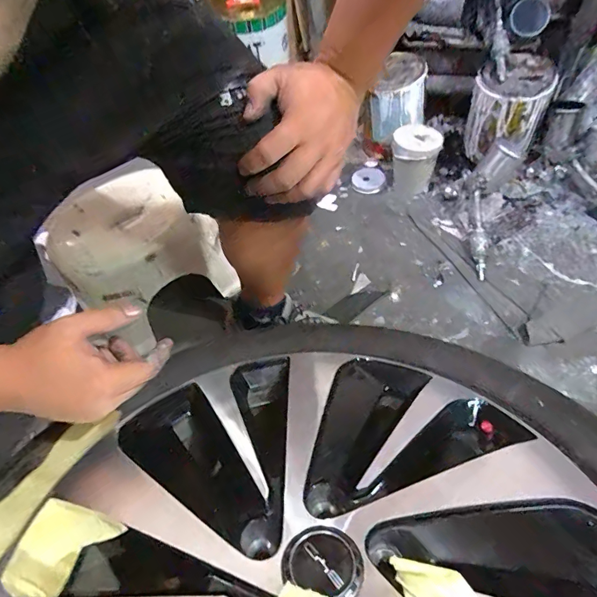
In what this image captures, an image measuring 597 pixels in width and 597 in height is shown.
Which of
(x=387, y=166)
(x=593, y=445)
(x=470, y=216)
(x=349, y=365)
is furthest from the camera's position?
(x=387, y=166)

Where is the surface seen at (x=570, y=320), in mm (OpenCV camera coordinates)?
(528, 42, 800)

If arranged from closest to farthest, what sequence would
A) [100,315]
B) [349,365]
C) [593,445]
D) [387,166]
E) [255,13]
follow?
1. [100,315]
2. [593,445]
3. [349,365]
4. [255,13]
5. [387,166]

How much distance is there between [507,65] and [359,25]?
2.561ft

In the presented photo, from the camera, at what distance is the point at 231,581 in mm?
337

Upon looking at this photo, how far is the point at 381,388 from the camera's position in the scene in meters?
0.52

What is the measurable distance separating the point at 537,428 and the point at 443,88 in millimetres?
1039

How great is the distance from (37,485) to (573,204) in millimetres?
1195

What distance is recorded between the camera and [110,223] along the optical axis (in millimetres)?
782

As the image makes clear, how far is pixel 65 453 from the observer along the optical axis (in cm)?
43.8

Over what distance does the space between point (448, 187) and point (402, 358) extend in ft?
2.09

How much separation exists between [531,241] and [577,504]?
0.72 metres

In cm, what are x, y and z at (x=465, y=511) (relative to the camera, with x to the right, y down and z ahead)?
(15.2, 19.4, 37.5)

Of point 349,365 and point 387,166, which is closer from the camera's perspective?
point 349,365

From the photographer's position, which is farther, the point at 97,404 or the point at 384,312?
the point at 384,312

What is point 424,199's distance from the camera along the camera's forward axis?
104.4cm

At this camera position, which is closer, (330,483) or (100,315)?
(100,315)

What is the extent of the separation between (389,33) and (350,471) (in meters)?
0.43

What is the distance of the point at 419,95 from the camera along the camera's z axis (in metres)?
1.01

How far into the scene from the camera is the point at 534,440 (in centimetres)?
42.8

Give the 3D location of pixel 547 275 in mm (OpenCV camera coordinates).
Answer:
(524, -48, 871)

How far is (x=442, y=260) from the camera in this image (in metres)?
0.91

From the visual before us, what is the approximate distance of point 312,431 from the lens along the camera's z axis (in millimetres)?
472
